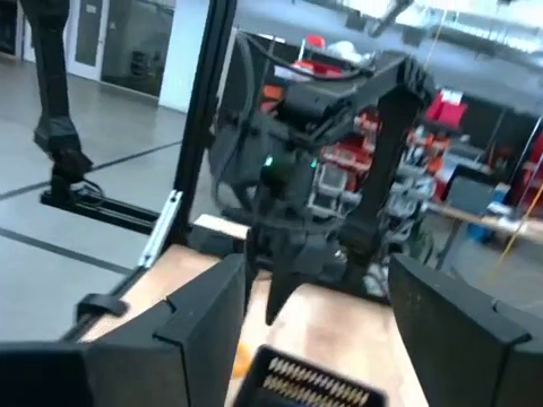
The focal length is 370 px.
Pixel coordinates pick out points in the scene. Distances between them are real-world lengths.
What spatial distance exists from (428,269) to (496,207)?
8.641 feet

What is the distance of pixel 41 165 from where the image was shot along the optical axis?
3023mm

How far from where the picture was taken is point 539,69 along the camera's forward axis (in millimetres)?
4063

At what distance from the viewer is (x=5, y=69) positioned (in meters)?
5.672

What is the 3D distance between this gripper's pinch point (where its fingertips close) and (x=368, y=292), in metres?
0.642

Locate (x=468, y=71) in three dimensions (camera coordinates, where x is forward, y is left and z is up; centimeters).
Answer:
(423.4, -232.2, 155.0)

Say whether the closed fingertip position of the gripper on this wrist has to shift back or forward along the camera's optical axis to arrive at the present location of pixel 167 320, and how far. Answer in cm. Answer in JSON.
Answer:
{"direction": "back", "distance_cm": 4.3}

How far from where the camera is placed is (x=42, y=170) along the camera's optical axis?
9.628ft

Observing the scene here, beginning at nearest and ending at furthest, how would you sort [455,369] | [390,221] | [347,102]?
[455,369], [347,102], [390,221]

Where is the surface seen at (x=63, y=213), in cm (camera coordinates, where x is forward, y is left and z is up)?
(241.1, 135.2, -6.2)

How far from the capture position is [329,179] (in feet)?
7.491

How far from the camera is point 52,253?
1.981 meters

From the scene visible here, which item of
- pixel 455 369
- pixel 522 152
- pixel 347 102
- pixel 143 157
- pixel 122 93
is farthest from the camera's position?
pixel 122 93

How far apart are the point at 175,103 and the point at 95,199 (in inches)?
186.02

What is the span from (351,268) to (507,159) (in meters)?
4.383

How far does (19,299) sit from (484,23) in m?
4.958

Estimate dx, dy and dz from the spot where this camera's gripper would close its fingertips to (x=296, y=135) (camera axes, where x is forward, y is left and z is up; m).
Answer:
(0.265, -0.013, 0.089)

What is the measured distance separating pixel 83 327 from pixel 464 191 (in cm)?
213.1

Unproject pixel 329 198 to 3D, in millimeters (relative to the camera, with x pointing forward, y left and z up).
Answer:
(2289, -366, 32)

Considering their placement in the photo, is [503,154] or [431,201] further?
[503,154]

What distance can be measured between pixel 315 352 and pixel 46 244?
78.58 inches

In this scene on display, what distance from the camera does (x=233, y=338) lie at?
90mm

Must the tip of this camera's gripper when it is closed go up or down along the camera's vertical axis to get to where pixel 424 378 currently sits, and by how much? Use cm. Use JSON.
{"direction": "down", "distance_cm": 2.2}

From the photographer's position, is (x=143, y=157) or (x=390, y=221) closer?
(x=390, y=221)

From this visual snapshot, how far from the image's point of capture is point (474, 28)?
411.9cm

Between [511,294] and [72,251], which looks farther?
[511,294]

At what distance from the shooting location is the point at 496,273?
3.196 m
